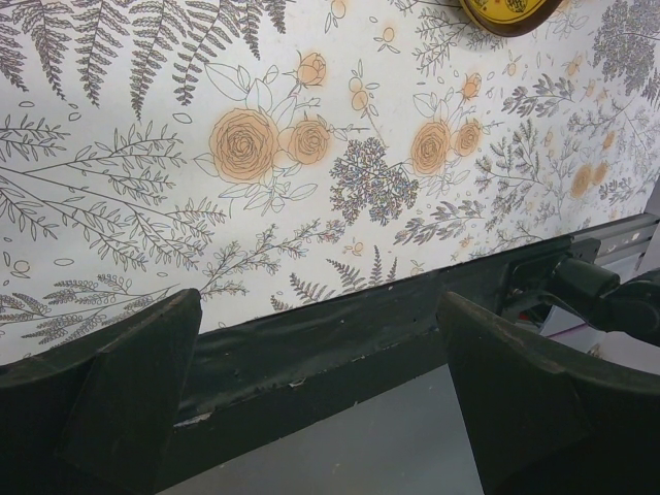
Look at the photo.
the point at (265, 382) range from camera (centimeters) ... 29.8
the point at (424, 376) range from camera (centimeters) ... 42.4
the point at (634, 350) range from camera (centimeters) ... 68.2
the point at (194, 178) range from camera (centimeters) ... 21.2
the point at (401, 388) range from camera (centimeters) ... 40.7
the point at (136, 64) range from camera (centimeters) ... 17.8
